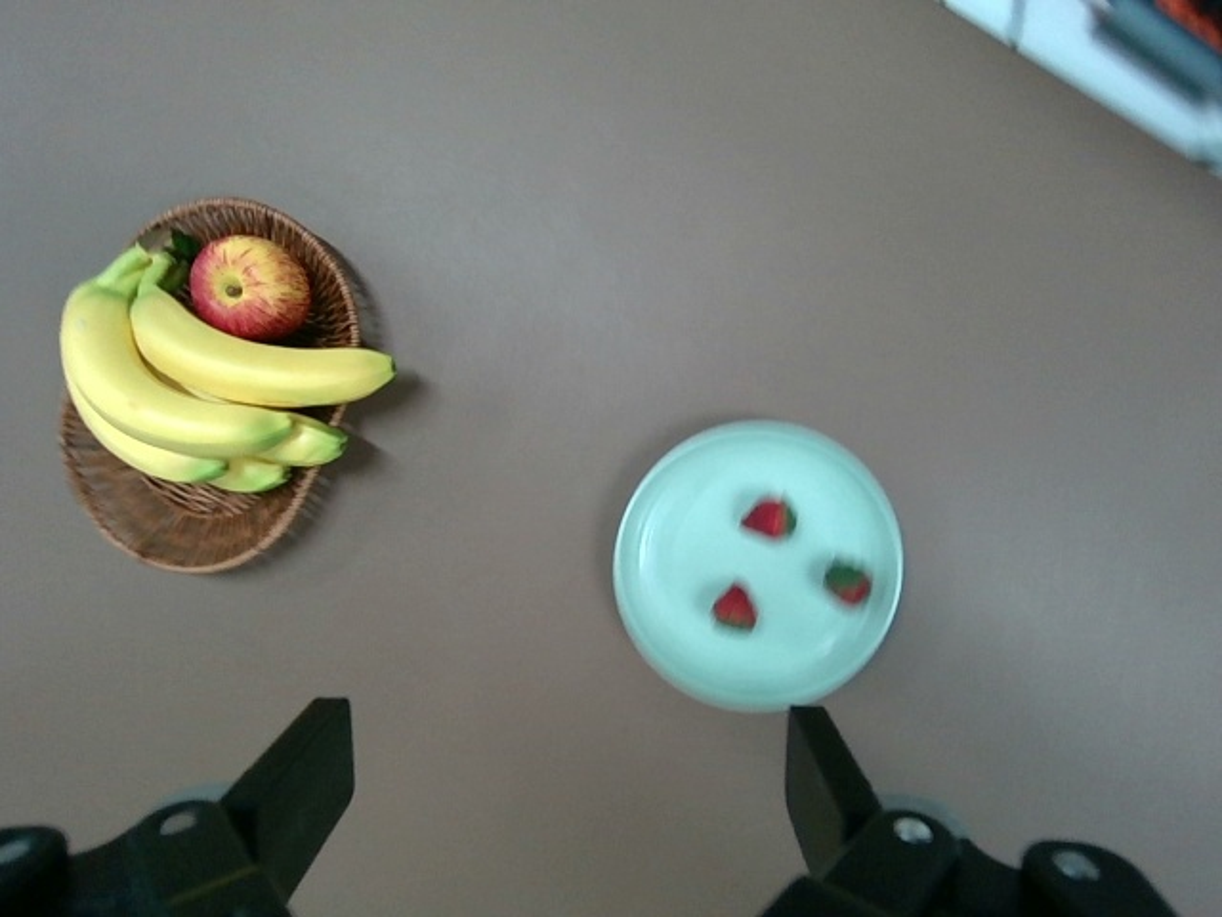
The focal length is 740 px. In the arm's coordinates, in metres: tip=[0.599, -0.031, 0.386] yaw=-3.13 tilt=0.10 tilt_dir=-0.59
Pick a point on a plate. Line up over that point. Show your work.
Plate: at (684, 545)
Going straight down, the gripper lands at: (646, 536)
Offset right in the picture ~ 0.027 m
Offset up in the picture ~ -0.007 m
Picture right, in the arm's axes = (cos(yaw), sin(yaw)) = (cos(-3.13), sin(-3.13)) = (-1.000, -0.012)
Picture up, in the arm's axes = (-sin(yaw), cos(yaw)) = (0.012, -1.000)
Move = offset right * picture right + offset up * picture up = 0.027 * (-1.000, -0.012) + (-0.007) * (0.012, -1.000) = (-0.027, 0.007) m
New position = tip + move = (0.599, -0.031) + (-0.027, 0.007) = (0.572, -0.024) m
Distance to move = sqrt((-0.027)**2 + 0.007**2) = 0.028 m
Already lined up (within 0.02 m)? 0.028 >= 0.02, so no
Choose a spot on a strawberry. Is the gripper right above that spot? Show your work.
Strawberry: at (770, 516)
Going straight down, the gripper lands at: (646, 536)
Offset right in the picture ~ 0.086 m
Offset up in the picture ~ 0.014 m
Picture right, in the arm's axes = (cos(yaw), sin(yaw)) = (cos(-3.13), sin(-3.13)) = (-1.000, -0.012)
Picture up, in the arm's axes = (-sin(yaw), cos(yaw)) = (0.012, -1.000)
Move = offset right * picture right + offset up * picture up = 0.086 * (-1.000, -0.012) + 0.014 * (0.012, -1.000) = (-0.086, -0.015) m
New position = tip + move = (0.599, -0.031) + (-0.086, -0.015) = (0.513, -0.046) m
Distance to move = sqrt((-0.086)**2 + (-0.015)**2) = 0.087 m
Lined up (within 0.02 m)? 0.087 >= 0.02, so no
